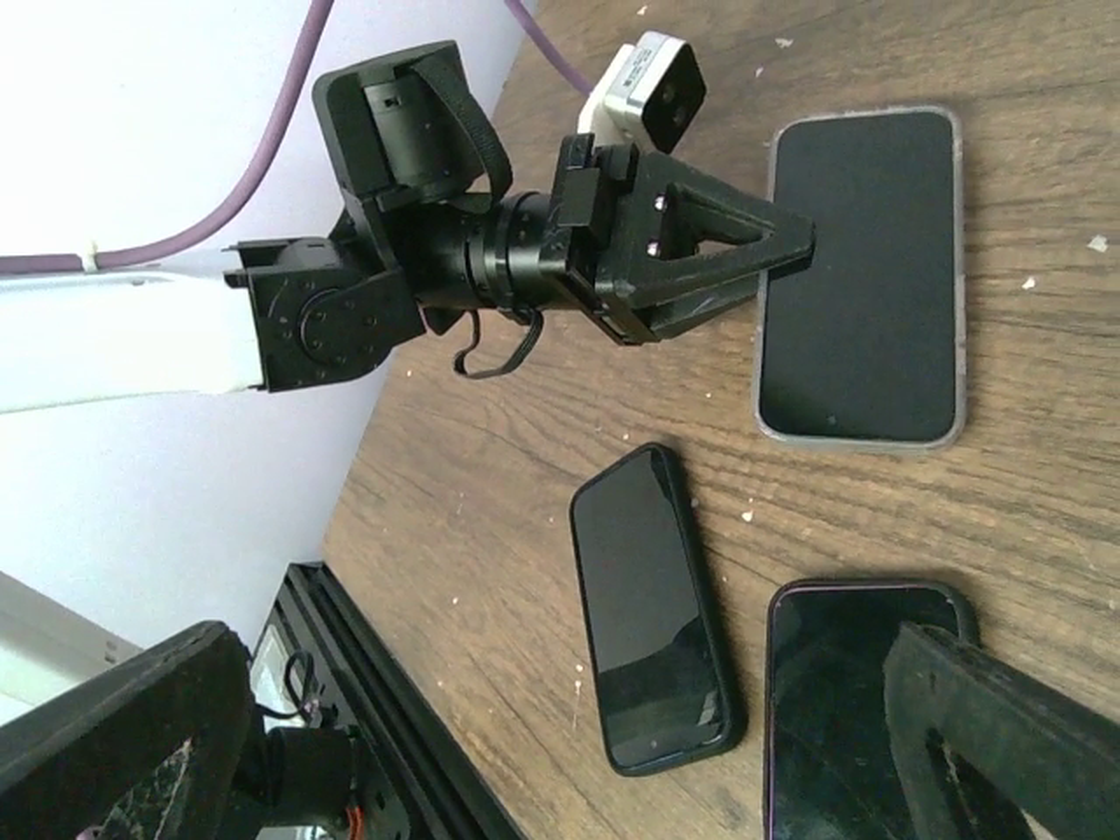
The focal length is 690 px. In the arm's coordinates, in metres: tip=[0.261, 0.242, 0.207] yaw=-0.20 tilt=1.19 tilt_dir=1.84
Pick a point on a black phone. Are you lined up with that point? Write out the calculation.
Black phone: at (671, 700)
Going straight down, the gripper lands at: (1048, 753)
Error right in the image ≈ -0.136 m
Error up in the image ≈ 0.028 m
Image right, in the arm's axes = (cos(yaw), sin(yaw)) = (cos(-0.20), sin(-0.20)) = (0.980, -0.199)
Image up, in the arm's axes = (-sin(yaw), cos(yaw)) = (0.199, 0.980)
Move = error right × image right + error up × image up = -0.136 × (0.980, -0.199) + 0.028 × (0.199, 0.980) = (-0.128, 0.055) m
Target = tip + move = (0.261, 0.242) + (-0.128, 0.055) = (0.133, 0.297) m
Length of the move = √((-0.128)² + 0.055²) = 0.139 m
Lined up (within 0.02 m)? 0.139 ≥ 0.02, so no
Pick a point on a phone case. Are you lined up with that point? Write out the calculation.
Phone case: at (732, 730)
Going straight down, the gripper lands at: (1048, 753)
Error right in the image ≈ -0.108 m
Error up in the image ≈ 0.014 m
Image right, in the arm's axes = (cos(yaw), sin(yaw)) = (cos(-0.20), sin(-0.20)) = (0.980, -0.199)
Image up, in the arm's axes = (-sin(yaw), cos(yaw)) = (0.199, 0.980)
Move = error right × image right + error up × image up = -0.108 × (0.980, -0.199) + 0.014 × (0.199, 0.980) = (-0.103, 0.035) m
Target = tip + move = (0.261, 0.242) + (-0.103, 0.035) = (0.158, 0.277) m
Length of the move = √((-0.103)² + 0.035²) = 0.109 m
Lined up (within 0.02 m)? 0.109 ≥ 0.02, so no
